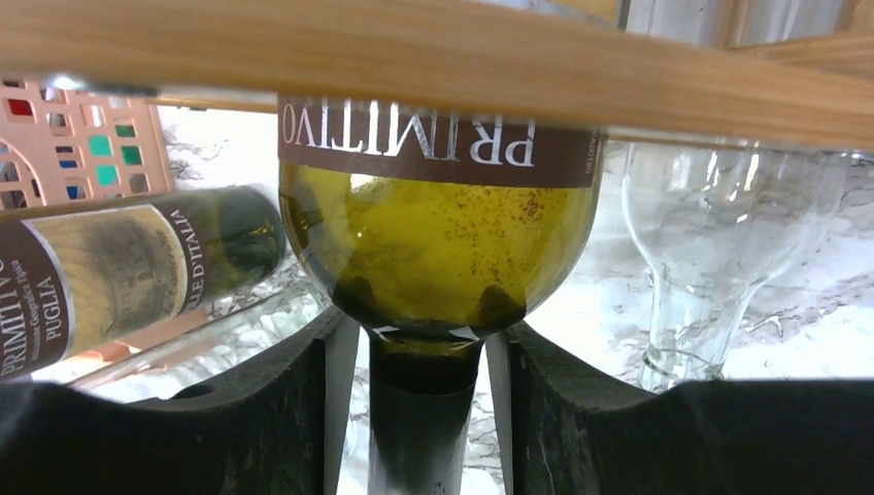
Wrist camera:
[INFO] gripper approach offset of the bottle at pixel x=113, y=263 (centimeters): 4.9
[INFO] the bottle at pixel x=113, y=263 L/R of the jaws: left
